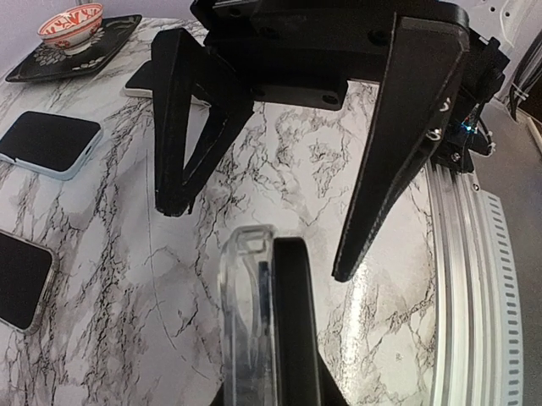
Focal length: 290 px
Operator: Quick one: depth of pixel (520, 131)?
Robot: The depth at pixel (520, 131) is 42.3 centimeters.
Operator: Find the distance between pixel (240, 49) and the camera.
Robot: In camera coordinates, pixel (240, 49) has a depth of 11.6 centimeters.
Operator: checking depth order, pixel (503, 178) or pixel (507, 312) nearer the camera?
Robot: Between pixel (503, 178) and pixel (507, 312), the one more in the foreground is pixel (507, 312).
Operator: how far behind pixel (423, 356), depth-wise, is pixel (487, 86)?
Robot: The offset in depth of pixel (487, 86) relative to pixel (423, 356) is 5.5 centimeters.
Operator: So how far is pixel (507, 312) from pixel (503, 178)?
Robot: As the crow flies, pixel (507, 312) to pixel (503, 178) is 21.0 centimeters.
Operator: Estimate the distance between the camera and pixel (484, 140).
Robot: Seen from the camera, pixel (484, 140) lies at a depth of 36.6 centimeters.
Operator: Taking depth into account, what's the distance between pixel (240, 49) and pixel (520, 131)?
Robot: The direct distance between pixel (240, 49) and pixel (520, 131) works out to 60.6 centimeters.
